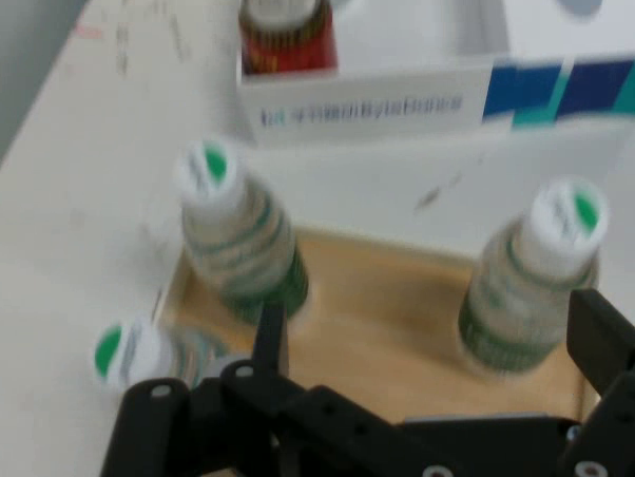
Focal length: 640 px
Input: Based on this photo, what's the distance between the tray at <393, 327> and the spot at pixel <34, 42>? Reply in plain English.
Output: Roughly 573 mm in a straight line.
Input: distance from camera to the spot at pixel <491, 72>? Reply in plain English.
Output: Somewhere near 443 mm.
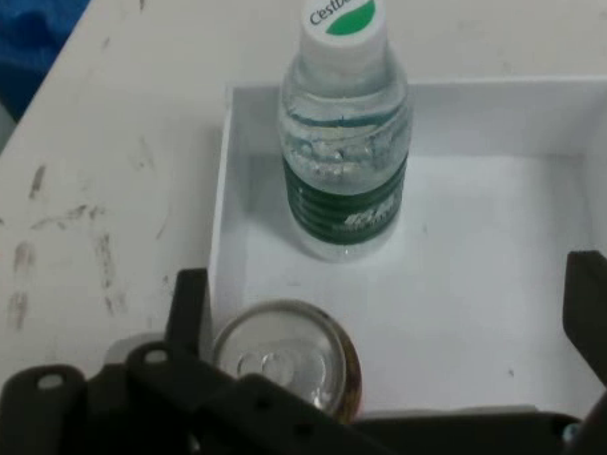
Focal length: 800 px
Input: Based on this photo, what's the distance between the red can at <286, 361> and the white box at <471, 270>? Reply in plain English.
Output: Roughly 165 mm in a straight line.
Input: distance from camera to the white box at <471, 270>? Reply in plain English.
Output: Somewhere near 438 mm.
